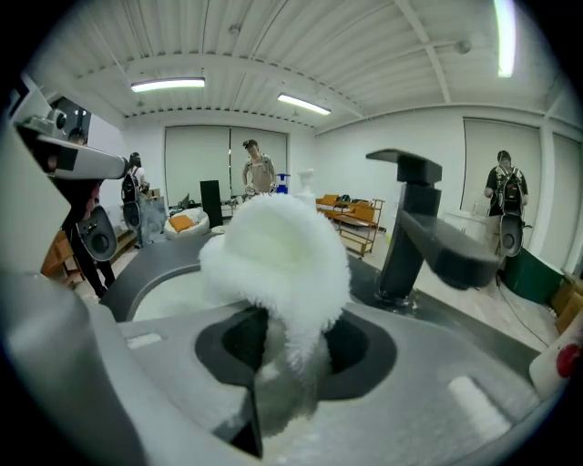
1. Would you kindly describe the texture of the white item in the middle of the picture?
It has a soft, fluffy texture.
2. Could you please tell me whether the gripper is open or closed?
The gripper appears to be closed around a fluffy item.
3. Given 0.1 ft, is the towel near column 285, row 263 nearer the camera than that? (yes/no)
no
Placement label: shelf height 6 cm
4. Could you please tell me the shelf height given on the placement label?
6 cm
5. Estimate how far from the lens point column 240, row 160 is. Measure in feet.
11.8 ft
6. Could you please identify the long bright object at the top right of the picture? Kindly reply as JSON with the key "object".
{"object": "ceiling light"}
